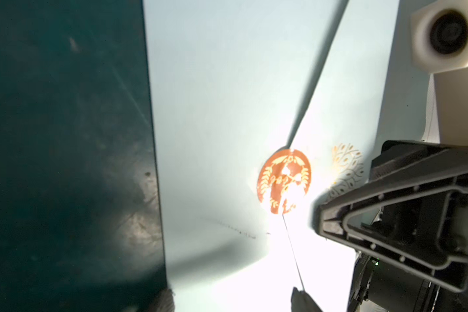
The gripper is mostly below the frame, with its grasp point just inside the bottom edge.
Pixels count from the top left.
Distance from the claw tips to the round orange seal at pixel x=284, y=180 is estimated at 6.0 centimetres.
